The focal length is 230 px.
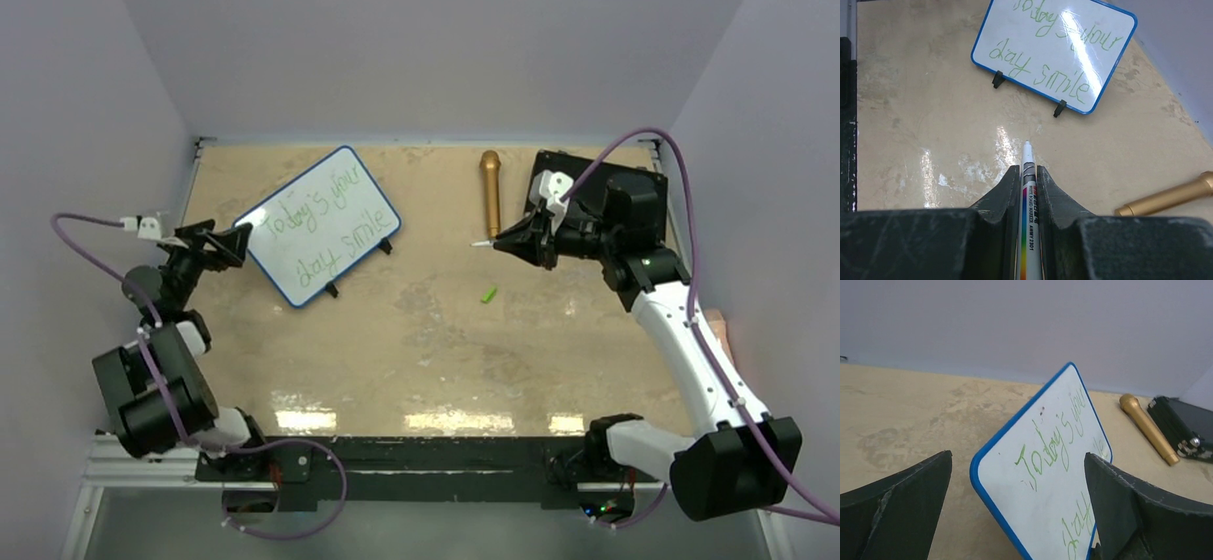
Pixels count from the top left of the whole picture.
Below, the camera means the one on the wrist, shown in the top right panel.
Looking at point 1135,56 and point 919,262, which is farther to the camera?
point 1135,56

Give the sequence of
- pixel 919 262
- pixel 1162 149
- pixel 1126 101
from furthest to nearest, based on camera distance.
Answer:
pixel 1126 101 > pixel 1162 149 > pixel 919 262

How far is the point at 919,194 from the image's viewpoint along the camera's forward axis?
1.291 feet

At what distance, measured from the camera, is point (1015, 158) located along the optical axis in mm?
441

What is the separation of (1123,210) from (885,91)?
0.53 meters

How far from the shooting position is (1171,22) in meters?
0.56

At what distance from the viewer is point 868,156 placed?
41.5 centimetres

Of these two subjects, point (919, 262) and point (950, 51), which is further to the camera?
point (950, 51)

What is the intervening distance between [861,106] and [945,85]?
0.17m

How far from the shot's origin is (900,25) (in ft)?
1.89

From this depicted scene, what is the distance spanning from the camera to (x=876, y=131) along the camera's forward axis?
1.439 feet

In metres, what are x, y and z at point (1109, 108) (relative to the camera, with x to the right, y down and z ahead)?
(0.178, -0.080, 0.519)

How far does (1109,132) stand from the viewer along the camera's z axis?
0.49 meters

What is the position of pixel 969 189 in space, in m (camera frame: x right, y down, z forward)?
(-0.109, 0.081, 0.407)

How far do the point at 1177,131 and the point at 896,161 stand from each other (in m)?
0.58

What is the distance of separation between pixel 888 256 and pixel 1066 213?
0.196 feet

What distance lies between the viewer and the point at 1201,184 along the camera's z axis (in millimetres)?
418
